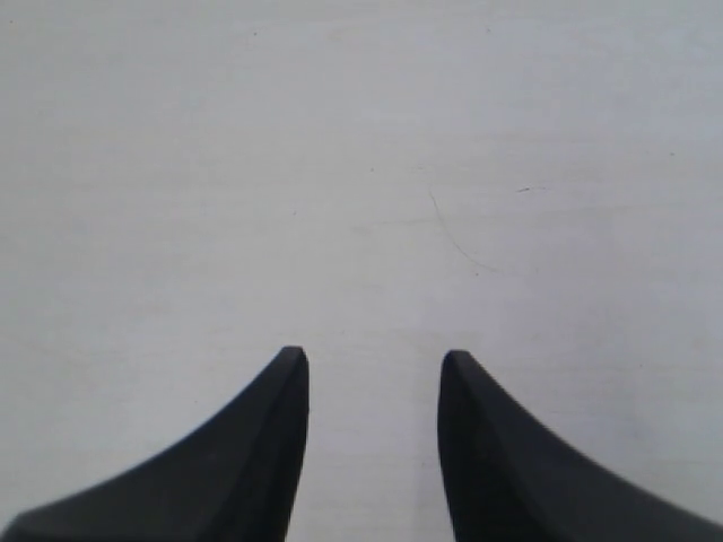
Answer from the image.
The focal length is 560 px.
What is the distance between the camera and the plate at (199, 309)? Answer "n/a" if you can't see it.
n/a
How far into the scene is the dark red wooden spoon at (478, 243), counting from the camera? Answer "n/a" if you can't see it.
n/a
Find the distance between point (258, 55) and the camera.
30.1 cm
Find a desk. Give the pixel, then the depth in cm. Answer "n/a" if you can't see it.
(362, 169), 27.8 cm
